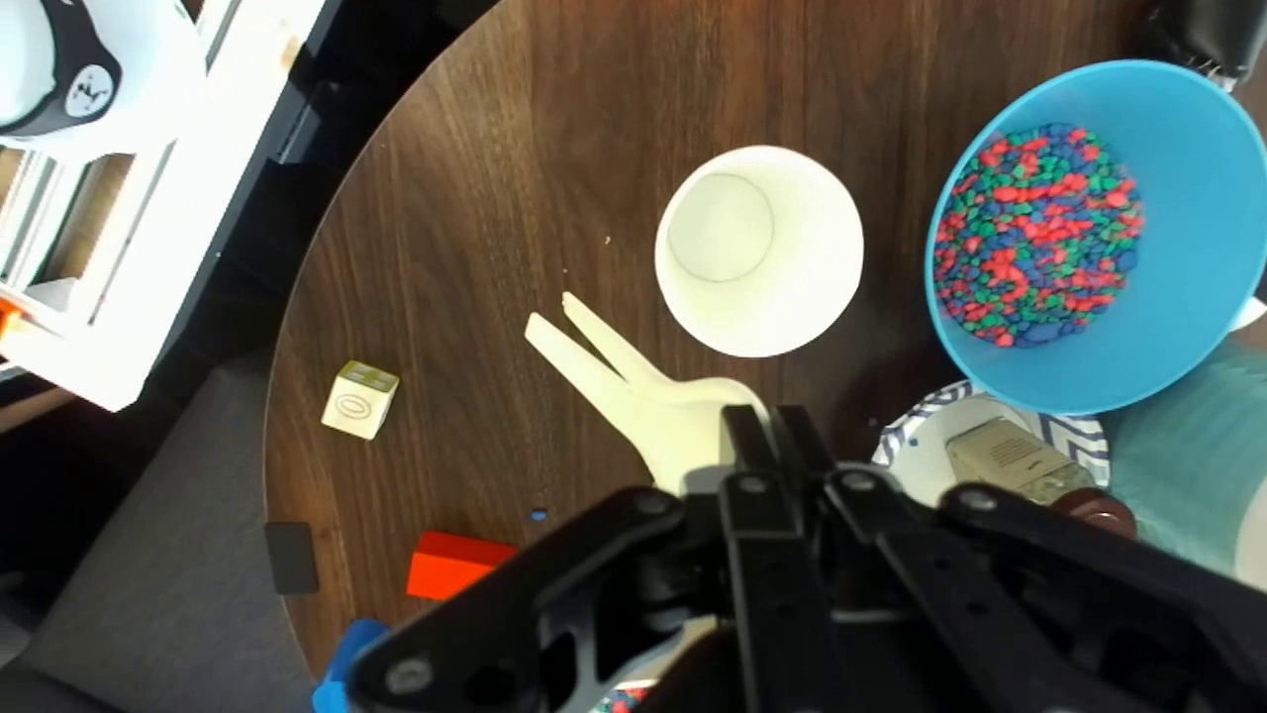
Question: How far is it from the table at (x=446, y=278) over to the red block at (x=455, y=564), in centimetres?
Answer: Straight line: 17.4 cm.

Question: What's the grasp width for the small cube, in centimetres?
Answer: Looks like 3.3 cm.

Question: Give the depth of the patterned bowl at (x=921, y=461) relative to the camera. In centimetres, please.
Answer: That's 45.8 cm.

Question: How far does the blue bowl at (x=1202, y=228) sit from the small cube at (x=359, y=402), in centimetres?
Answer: Close to 47.2 cm.

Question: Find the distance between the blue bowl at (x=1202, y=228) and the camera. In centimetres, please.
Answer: Looks like 39.6 cm.

